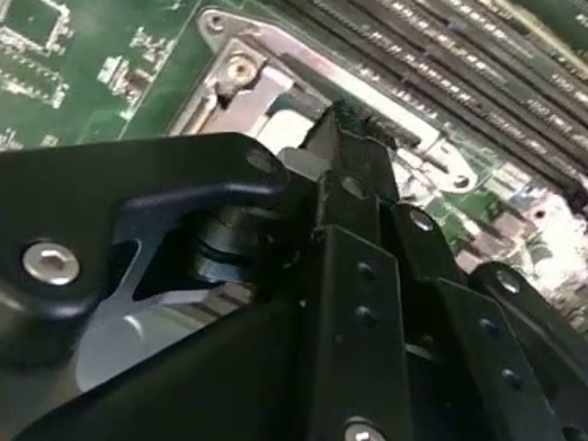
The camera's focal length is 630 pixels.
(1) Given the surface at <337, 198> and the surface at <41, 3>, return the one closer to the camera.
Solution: The surface at <337, 198> is closer to the camera.
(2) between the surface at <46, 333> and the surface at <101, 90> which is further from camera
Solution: That's the surface at <101, 90>.
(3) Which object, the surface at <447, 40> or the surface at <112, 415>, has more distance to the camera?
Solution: The more distant is the surface at <447, 40>.
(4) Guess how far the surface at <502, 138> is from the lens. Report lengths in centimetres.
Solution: Close to 19.1 cm.
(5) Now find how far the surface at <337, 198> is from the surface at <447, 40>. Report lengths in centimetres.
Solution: About 8.1 cm.
